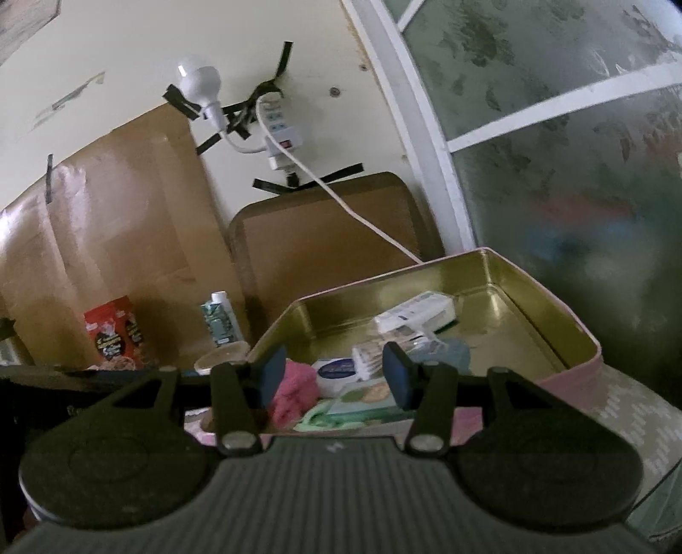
[INFO] the surface at (420, 277) depth (from camera): 43.9cm
[INFO] crumpled pink cloth pixel: (294, 396)
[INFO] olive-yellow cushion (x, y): not visible
[INFO] further back: the surface at (468, 24) or the surface at (494, 360): the surface at (468, 24)
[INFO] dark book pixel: not in frame
